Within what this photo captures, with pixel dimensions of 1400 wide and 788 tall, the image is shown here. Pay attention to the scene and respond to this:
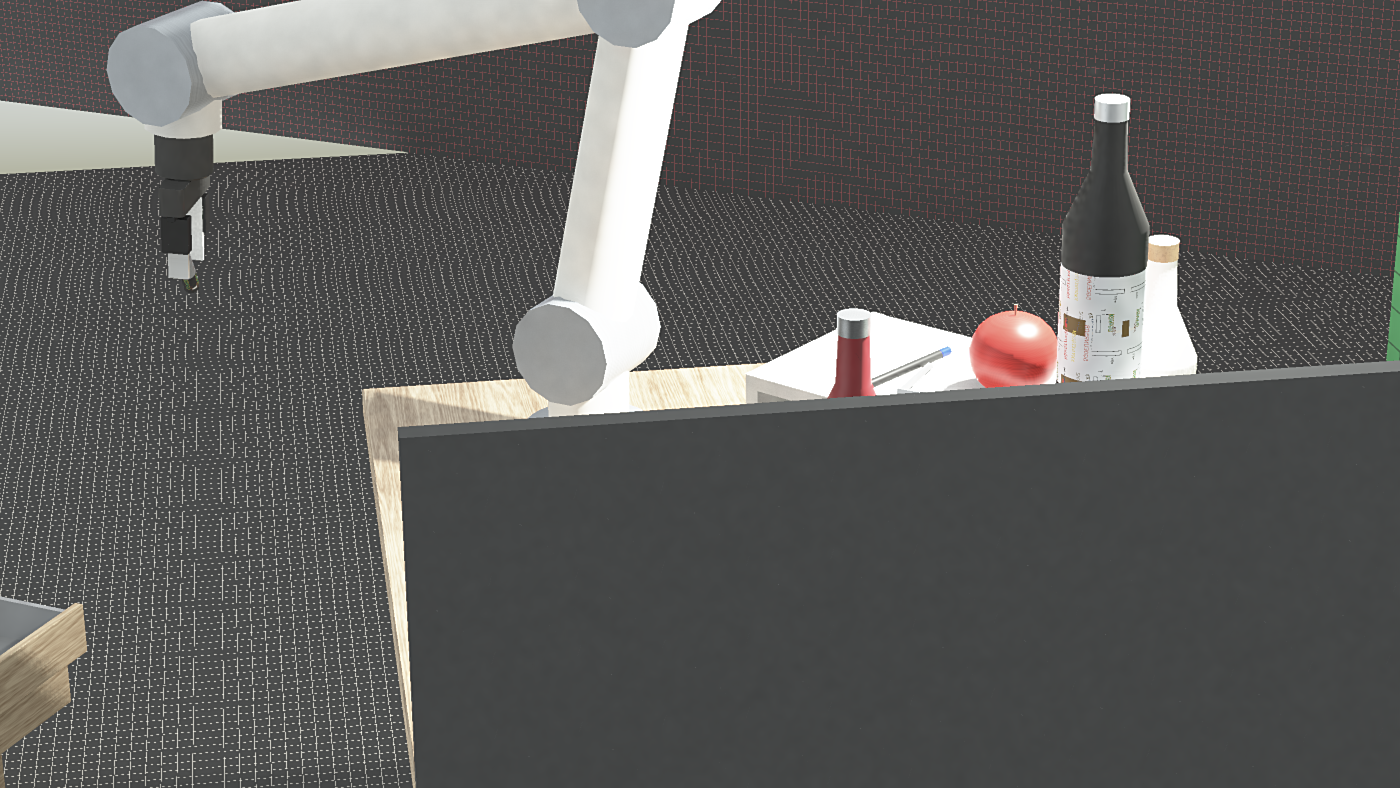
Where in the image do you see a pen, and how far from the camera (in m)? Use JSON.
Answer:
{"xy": [911, 366], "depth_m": 2.681}

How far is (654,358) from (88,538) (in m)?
1.295

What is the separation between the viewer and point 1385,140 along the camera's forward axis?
6.073m

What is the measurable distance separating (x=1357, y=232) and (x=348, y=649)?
8.760 ft

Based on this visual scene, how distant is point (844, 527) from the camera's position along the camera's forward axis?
78.58 inches

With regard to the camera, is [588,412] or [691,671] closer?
[691,671]

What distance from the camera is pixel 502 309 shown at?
6.019 metres

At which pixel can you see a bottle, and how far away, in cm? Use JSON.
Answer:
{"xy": [1104, 261], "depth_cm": 247.8}

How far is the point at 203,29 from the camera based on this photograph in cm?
295.1

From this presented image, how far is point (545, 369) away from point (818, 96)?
3.789 meters

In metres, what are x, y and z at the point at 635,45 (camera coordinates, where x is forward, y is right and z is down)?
(2.687, -0.061, -0.330)

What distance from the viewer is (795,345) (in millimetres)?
5811

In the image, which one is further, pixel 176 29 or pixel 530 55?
pixel 530 55

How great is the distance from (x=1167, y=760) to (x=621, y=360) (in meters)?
0.914

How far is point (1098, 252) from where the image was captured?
2.476 m

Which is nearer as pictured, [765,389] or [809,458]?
[809,458]

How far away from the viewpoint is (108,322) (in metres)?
5.961

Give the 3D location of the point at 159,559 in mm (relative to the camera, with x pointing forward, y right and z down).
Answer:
(4881, -929, 284)

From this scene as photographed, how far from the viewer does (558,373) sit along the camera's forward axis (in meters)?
2.857
